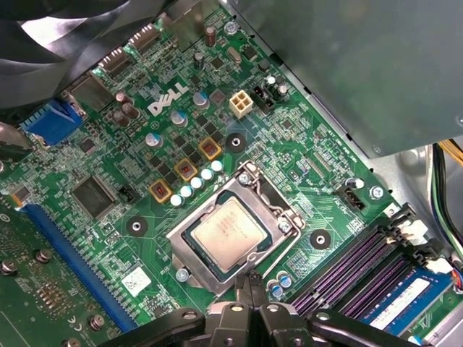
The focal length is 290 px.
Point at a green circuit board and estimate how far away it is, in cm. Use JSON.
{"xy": [306, 160], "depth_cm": 17.1}
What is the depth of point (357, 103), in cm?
15.2
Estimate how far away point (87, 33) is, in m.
0.117
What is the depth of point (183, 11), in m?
0.145
